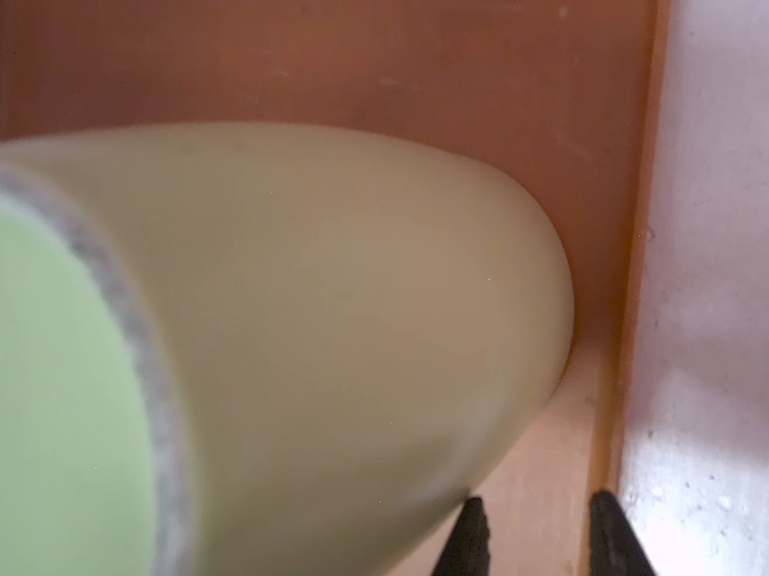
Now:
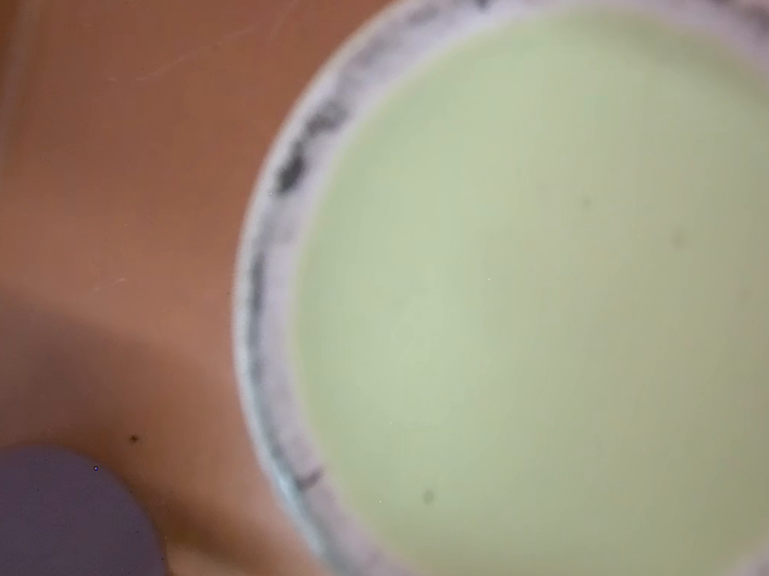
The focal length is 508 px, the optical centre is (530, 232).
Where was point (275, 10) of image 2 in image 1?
[141, 113]
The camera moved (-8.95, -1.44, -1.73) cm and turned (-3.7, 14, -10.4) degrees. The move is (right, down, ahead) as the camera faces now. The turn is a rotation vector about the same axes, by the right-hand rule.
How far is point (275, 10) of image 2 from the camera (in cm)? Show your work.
Match in image 1: (141, 113)
Lens distortion: small, but non-square pixels can throw off triangulation
Estimated depth ≈ 15.8 cm
